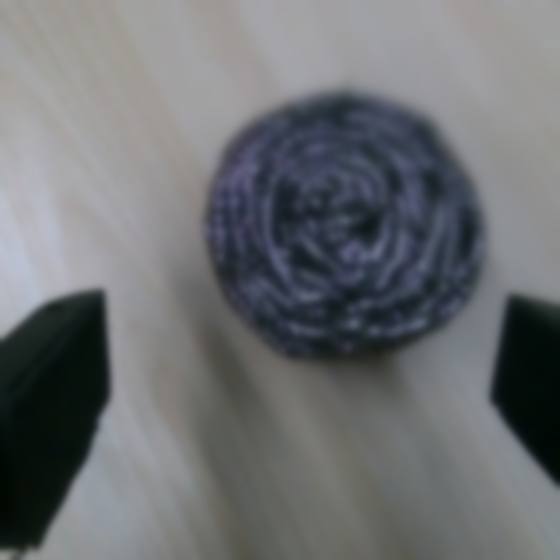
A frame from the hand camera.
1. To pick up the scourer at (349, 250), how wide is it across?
5.5 centimetres.
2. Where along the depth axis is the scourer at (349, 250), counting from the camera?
9.6 centimetres.
